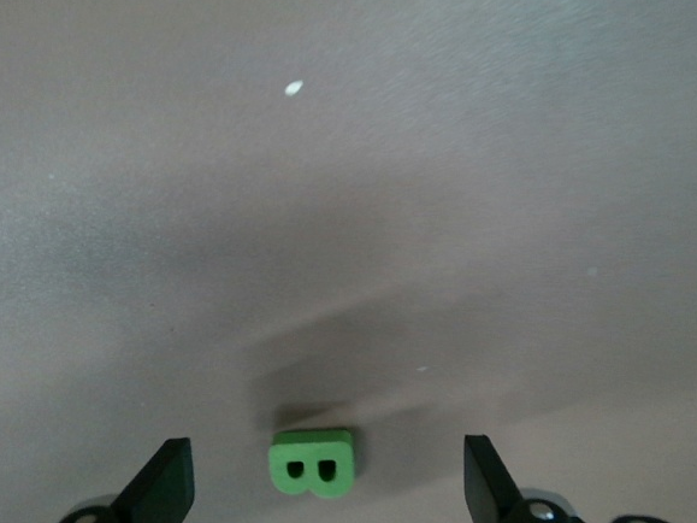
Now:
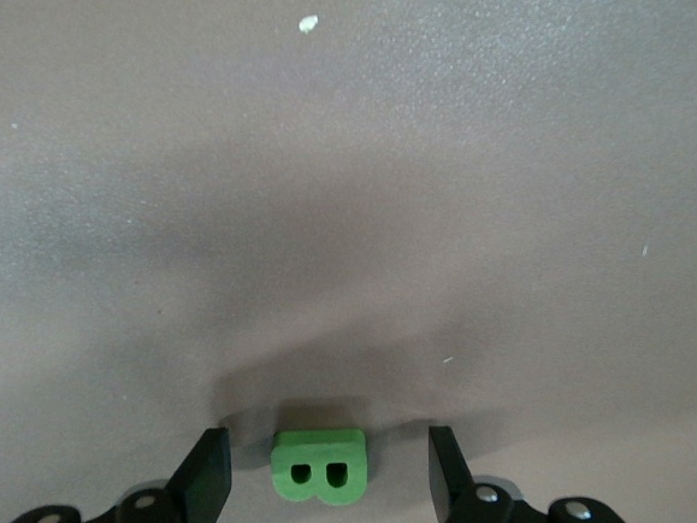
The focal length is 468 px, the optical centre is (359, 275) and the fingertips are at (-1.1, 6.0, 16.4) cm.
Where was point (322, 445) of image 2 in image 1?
[313, 444]
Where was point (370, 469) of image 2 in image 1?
[358, 464]
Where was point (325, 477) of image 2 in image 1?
[317, 473]
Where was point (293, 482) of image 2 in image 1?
[288, 477]
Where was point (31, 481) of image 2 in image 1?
[64, 477]
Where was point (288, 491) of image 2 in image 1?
[284, 485]
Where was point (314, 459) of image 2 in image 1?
[307, 457]
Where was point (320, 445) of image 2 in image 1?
[312, 444]
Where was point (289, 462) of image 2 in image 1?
[284, 459]
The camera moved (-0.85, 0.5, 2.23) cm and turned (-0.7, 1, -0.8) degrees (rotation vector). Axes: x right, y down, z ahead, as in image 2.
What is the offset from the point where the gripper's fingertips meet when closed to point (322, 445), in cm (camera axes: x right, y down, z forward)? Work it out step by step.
Same point in image 1: (313, 444)
Lens distortion: small
Without the rotation = (313, 444) rotated by (0.7, -1, 0.8) degrees = (303, 437)
Disparity in x = 303 − 322 = -19 px
Pixels from centre = 303 − 359 = -56 px
Depth = (focal length × move right − pixels from centre × move ahead) / disparity = (468 × (-0.85) − (-56) × 2.23) / (-19) = (-397.8 − (-124.88)) / (-19) = -272.92 / (-19) = 14.4 cm
Right of the camera = (x − centre x) × depth / focal length = (322 − 359) × 14.4 / 468 = -1.1 cm
Down from the camera = (y − centre y) × depth / focal length = (445 − 275) × 14.4 / 468 = 5.2 cm
Offset = (right, down, depth) − fingertips = (-1.1, 5.2, 14.4) − (-1.1, 6.0, 16.4) = (0.0, -0.8, -2.0) cm
Between the fingers? yes
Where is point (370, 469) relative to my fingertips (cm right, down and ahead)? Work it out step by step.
Same point in image 1: (358, 464)
Lens distortion: small
Without the rotation = (358, 464) rotated by (0.7, -1, 0.8) degrees = (347, 457)
Disparity in x = 347 − 370 = -23 px
Pixels from centre = 347 − 359 = -12 px
Depth = (focal length × move right − pixels from centre × move ahead) / disparity = (468 × (-0.85) − (-12) × 2.23) / (-23) = (-397.8 − (-26.76)) / (-23) = -371.04 / (-23) = 16.1 cm
Right of the camera = (x − centre x) × depth / focal length = (370 − 359) × 16.1 / 468 = 0.4 cm
Down from the camera = (y − centre y) × depth / focal length = (469 − 275) × 16.1 / 468 = 6.7 cm
Offset = (right, down, depth) − fingertips = (0.4, 6.7, 16.1) − (-1.1, 6.0, 16.4) = (1.5, 0.7, -0.3) cm
Between the fingers? yes
